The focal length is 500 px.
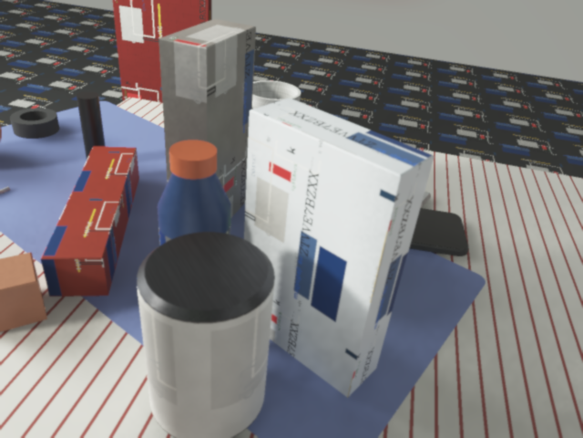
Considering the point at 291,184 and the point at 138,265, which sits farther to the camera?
the point at 138,265

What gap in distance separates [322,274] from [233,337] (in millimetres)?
78

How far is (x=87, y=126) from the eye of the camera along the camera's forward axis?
0.540 meters

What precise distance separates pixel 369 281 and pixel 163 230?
14.3 centimetres

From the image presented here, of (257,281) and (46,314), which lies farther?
(46,314)

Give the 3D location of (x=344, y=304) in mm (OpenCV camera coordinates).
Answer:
(33, 52, 304)

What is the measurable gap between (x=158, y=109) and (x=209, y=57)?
377 mm

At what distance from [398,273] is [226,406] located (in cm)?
12.8

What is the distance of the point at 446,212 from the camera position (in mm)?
537

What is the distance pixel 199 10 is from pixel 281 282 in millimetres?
1753

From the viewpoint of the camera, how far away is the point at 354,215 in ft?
0.891

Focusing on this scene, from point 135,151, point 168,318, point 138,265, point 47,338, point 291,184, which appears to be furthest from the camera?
point 135,151

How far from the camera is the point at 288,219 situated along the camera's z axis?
309mm

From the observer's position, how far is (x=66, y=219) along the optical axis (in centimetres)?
41.3

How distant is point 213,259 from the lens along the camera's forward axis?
0.900 feet

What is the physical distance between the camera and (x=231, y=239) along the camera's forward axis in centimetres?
29.1

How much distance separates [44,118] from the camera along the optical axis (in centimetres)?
64.1

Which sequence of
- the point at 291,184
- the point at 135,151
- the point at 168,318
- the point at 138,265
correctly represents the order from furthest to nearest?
the point at 135,151 > the point at 138,265 > the point at 291,184 > the point at 168,318

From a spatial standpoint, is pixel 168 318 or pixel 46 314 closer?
pixel 168 318

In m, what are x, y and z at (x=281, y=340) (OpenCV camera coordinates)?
(-0.008, 0.090, 0.365)

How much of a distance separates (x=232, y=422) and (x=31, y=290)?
0.176 metres

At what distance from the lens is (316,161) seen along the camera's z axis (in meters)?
0.275

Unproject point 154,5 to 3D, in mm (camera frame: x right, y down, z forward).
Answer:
(-520, -811, 1880)
